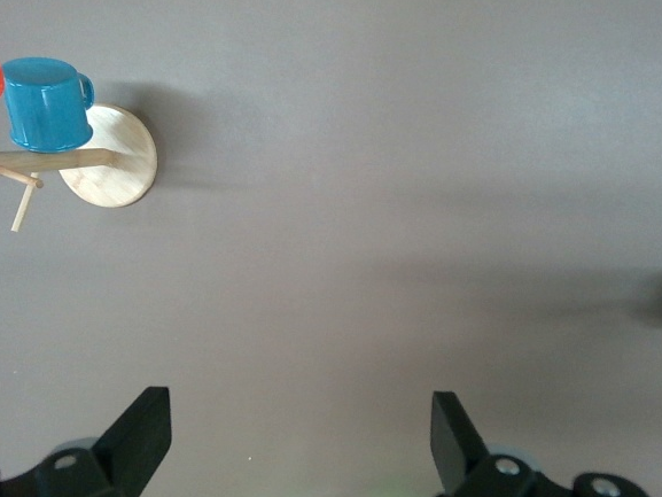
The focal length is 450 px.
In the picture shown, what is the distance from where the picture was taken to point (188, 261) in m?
0.608

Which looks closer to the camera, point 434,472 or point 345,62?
point 345,62

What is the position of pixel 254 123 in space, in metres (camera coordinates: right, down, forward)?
(-0.098, -0.159, 0.564)

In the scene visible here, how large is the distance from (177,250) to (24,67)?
27.0 centimetres

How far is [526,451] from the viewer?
2.150 ft

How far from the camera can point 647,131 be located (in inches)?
21.58

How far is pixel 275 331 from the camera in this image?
627mm

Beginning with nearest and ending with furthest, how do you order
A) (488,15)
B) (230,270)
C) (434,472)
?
(488,15), (230,270), (434,472)

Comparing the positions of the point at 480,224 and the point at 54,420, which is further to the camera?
the point at 54,420

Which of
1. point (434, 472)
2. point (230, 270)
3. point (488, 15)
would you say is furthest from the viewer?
point (434, 472)

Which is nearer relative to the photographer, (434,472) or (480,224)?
(480,224)

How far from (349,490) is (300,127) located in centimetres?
54.4

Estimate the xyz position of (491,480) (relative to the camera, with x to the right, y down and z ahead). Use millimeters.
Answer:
(37, 54, 102)

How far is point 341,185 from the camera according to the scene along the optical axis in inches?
22.72

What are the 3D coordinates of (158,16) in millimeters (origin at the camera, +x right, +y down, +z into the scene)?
(-211, -283, 539)

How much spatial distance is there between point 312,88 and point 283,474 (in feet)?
1.848

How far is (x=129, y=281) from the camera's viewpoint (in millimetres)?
619

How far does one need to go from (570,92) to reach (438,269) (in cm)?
27.1

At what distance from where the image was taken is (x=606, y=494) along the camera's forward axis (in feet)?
0.314

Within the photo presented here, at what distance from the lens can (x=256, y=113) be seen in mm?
560

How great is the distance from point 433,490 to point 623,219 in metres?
0.477

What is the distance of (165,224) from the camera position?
0.598 m

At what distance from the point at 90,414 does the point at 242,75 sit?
1.797 ft
